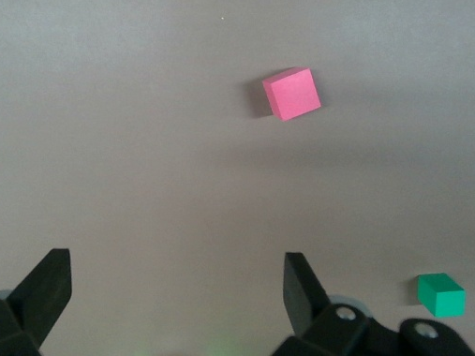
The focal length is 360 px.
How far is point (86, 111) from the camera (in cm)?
57.4
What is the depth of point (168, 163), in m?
0.596
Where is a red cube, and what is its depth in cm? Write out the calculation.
Position in the image: (291, 94)
Edges: (268, 101), (315, 85)
Size in the image = sqrt((315 - 268)^2 + (101 - 85)^2) = 50 px
Actual size: about 7.0 cm
Distance from the camera = focal length * actual size / size in the image = 360 * 7.0 / 50 = 50.4 cm
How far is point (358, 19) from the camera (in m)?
0.553
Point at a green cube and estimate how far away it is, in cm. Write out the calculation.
Position in the image: (441, 294)
Edges: (440, 273), (442, 317)
Size in the image = sqrt((442 - 440)^2 + (317 - 273)^2) = 44 px
Actual size: about 7.4 cm
Distance from the camera = focal length * actual size / size in the image = 360 * 7.4 / 44 = 60.5 cm
